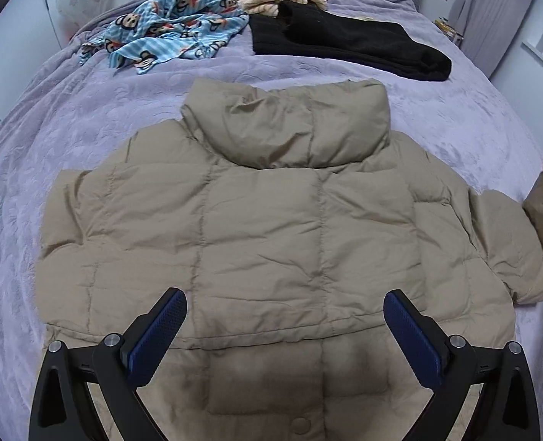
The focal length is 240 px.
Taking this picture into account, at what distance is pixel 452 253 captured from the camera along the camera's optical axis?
0.600ft

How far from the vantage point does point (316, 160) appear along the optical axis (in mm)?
218

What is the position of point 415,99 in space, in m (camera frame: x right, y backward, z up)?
(0.255, -0.327, 0.219)

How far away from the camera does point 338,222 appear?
191 millimetres

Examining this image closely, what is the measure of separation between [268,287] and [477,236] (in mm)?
236

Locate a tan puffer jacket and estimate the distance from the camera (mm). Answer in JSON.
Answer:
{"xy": [265, 228], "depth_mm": 183}

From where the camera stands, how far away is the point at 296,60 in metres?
0.329

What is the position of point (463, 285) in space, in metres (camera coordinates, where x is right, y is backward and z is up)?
(0.185, -0.168, -0.063)

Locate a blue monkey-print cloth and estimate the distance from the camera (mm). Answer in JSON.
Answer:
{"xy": [170, 33], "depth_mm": 377}

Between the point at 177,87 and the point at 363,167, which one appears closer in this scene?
the point at 363,167

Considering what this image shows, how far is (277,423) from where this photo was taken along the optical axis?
0.415 ft

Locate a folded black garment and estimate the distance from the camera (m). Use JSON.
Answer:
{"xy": [342, 45], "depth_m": 0.362}

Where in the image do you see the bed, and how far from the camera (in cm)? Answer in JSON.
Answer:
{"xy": [89, 122], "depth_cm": 27.9}

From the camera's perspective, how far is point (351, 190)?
0.204 meters

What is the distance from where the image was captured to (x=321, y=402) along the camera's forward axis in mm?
136

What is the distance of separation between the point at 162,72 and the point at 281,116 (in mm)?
250

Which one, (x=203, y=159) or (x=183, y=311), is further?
(x=203, y=159)

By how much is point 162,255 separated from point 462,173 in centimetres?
38.6

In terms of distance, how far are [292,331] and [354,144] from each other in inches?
7.01

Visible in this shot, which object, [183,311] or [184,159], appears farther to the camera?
[184,159]

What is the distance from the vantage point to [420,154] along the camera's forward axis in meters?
0.230
